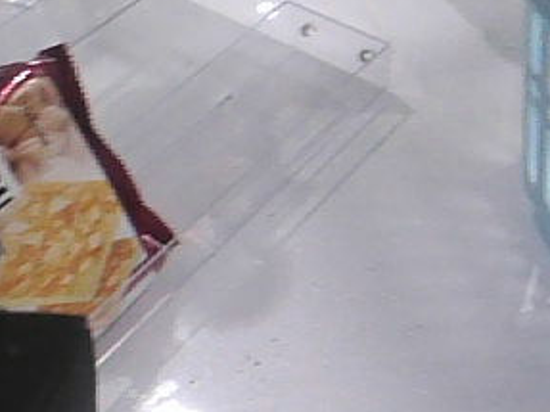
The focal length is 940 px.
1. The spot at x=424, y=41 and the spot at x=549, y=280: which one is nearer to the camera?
The spot at x=549, y=280 is closer to the camera.
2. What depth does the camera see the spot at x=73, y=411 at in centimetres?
Estimated at 10.5 cm.
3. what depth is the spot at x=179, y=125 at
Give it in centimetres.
Estimated at 55.4 cm.
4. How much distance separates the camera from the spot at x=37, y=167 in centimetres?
40.1 cm.
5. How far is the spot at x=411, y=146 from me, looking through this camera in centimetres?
Around 52.1 cm.
